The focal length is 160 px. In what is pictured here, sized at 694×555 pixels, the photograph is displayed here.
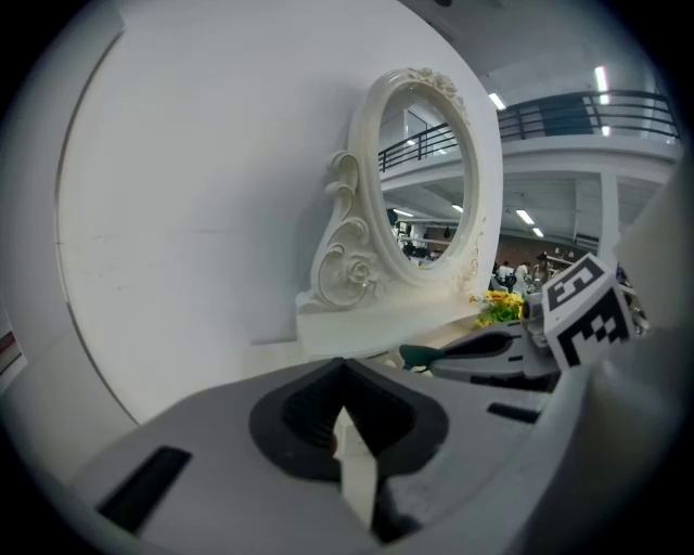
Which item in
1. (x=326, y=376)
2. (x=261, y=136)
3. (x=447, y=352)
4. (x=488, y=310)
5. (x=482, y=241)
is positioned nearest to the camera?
(x=326, y=376)

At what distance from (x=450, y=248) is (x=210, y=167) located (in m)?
0.726

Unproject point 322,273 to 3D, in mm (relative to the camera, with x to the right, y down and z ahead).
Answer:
(-44, -9, 312)

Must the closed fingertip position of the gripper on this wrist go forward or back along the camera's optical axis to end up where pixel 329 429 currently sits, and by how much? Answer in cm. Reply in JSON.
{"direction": "back", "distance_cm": 3.0}

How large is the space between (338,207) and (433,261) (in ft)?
1.289

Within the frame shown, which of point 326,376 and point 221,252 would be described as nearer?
point 326,376

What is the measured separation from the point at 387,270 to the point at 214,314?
1.410ft

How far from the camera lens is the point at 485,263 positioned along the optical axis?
0.624m

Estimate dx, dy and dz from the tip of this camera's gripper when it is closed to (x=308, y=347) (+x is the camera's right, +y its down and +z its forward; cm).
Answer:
(-6.4, 5.3, 12.5)

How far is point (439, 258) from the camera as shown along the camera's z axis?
0.524 metres

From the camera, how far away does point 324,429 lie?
7.7 cm

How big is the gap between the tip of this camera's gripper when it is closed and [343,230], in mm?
244

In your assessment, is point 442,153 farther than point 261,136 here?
Yes

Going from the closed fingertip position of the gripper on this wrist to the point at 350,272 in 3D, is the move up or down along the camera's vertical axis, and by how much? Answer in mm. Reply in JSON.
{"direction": "up", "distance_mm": 64}

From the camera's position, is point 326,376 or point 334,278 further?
point 334,278

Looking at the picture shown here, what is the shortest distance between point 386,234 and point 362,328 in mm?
200

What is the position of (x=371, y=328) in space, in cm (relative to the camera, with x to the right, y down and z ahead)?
(5.0, 9.8, 30.3)

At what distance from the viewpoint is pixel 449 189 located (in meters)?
3.269

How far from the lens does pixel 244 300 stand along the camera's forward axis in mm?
344

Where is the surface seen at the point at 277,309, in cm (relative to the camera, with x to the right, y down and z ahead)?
(-16.6, 7.6, 37.6)

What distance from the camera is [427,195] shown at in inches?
143.46

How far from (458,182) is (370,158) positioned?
387.5 centimetres

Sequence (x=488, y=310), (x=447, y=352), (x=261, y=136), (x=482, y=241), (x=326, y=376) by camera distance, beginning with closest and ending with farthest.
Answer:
1. (x=326, y=376)
2. (x=447, y=352)
3. (x=261, y=136)
4. (x=488, y=310)
5. (x=482, y=241)

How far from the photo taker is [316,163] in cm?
31.9

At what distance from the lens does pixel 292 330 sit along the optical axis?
400 mm

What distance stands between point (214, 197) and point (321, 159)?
0.811 ft

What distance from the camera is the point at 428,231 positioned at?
4041 millimetres
